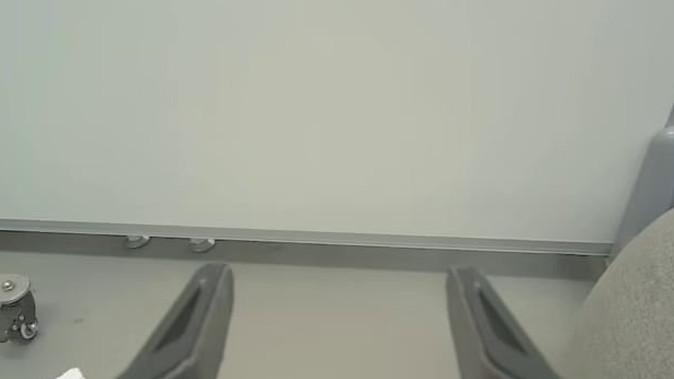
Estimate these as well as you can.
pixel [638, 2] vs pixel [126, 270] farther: pixel [126, 270]
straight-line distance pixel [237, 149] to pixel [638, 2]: 40.5 cm
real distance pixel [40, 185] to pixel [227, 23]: 33.3 cm
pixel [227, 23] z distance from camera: 52.2 cm
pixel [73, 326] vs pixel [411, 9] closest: pixel [411, 9]
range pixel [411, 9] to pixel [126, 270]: 49.7 cm
